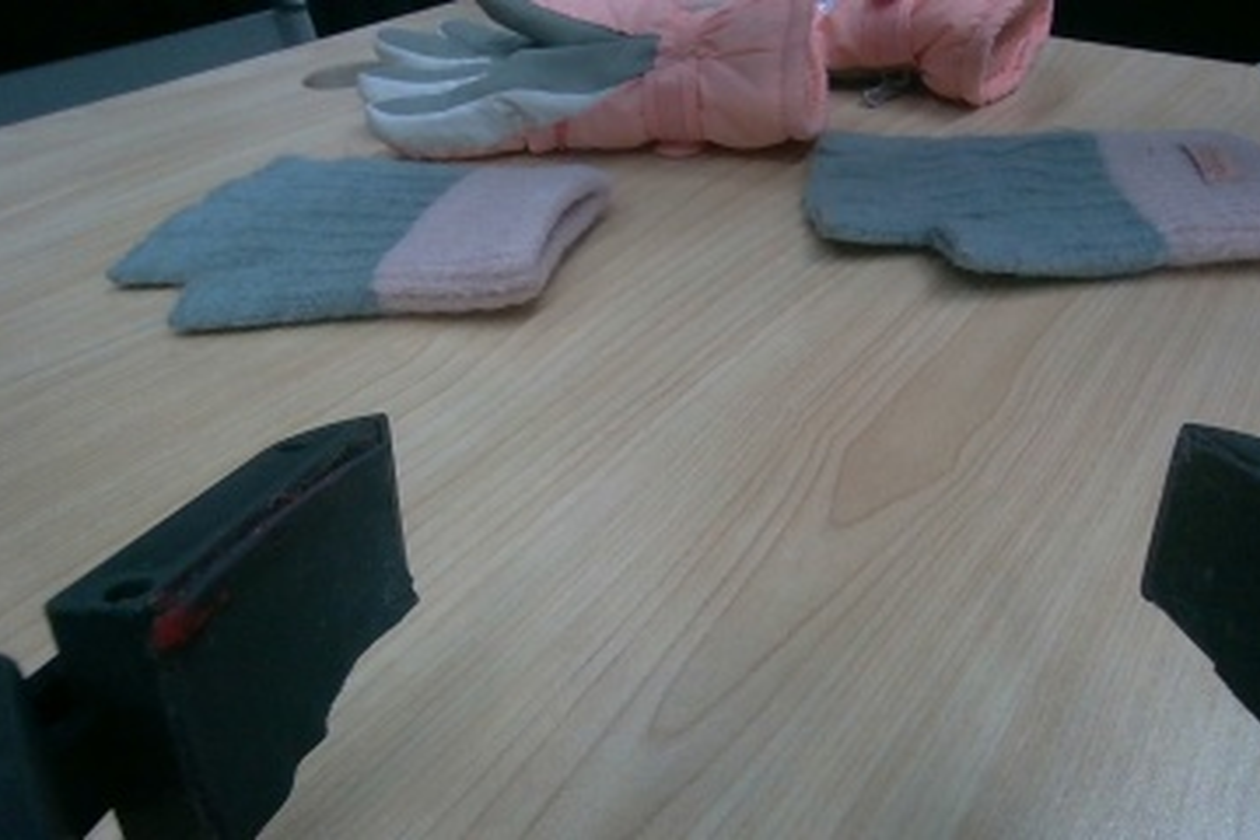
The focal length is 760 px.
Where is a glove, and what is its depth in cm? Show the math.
Location: (372, 236)
Edge pixels: (126, 253), (597, 218)
Apparent size = sqrt((597 - 126)^2 + (253 - 218)^2) = 472 px
Real size: about 16.1 cm
Distance from the camera = focal length * real size / apparent size = 760 * 16.1 / 472 = 25.9 cm
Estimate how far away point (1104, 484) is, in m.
0.170
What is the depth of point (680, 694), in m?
0.136
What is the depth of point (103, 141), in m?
0.362
